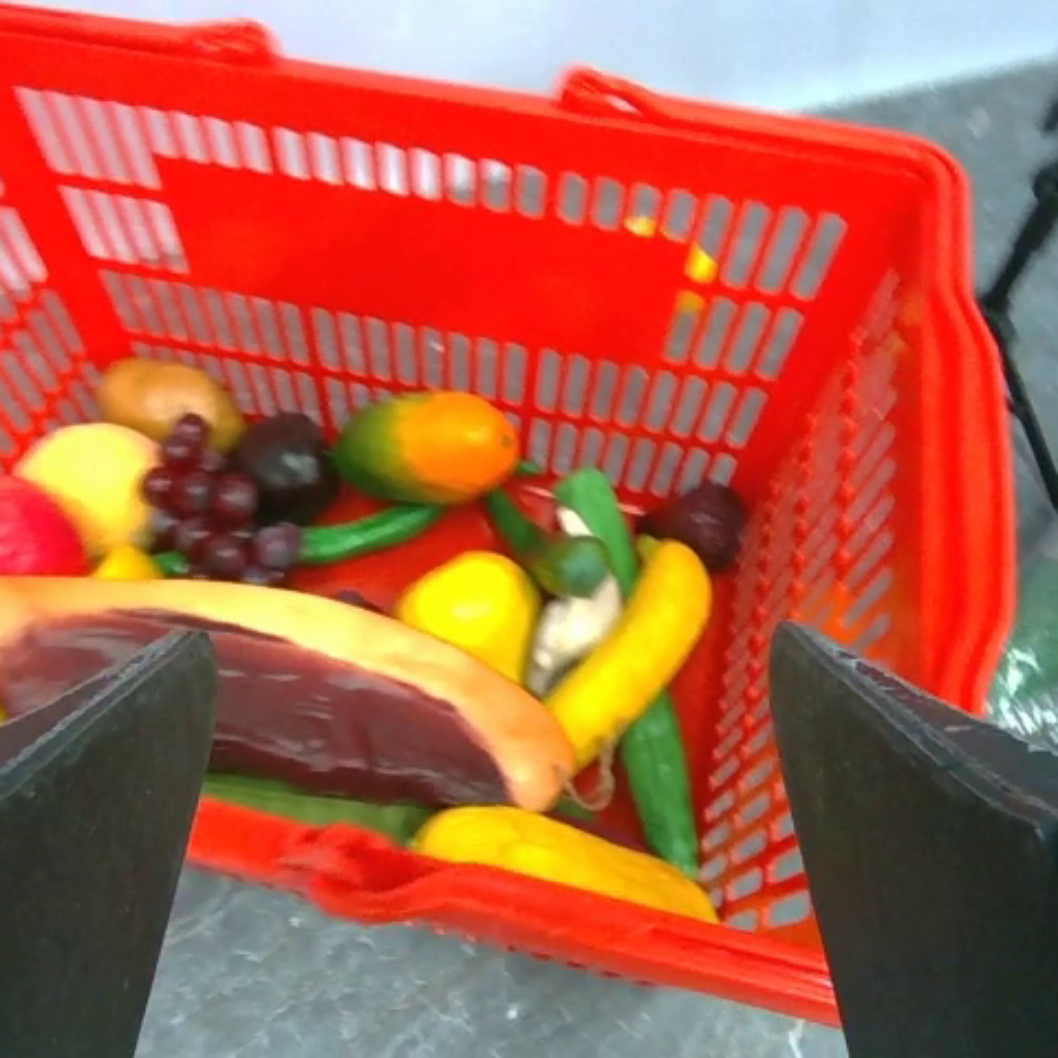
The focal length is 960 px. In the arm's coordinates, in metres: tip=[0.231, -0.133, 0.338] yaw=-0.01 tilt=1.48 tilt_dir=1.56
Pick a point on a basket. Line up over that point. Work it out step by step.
Basket: pixel (76, 192)
Spot straight below the gripper: (487, 993)
Gap right in the picture ≈ -0.207 m
Gap up in the picture ≈ 0.341 m
Picture right, in the arm's axes = (cos(yaw), sin(yaw)) = (cos(-0.01), sin(-0.01)) = (1.000, -0.010)
Picture up, in the arm's axes = (-sin(yaw), cos(yaw)) = (0.010, 1.000)
Move = gap right × picture right + gap up × picture up = -0.207 × (1.000, -0.010) + 0.341 × (0.010, 1.000) = (-0.204, 0.343) m
Target = tip + move = (0.231, -0.133) + (-0.204, 0.343) = (0.027, 0.210) m
Length of the move = √((-0.204)² + 0.343²) = 0.399 m
Lined up before moving (within 0.02 m)? 0.399 ≥ 0.02, so no
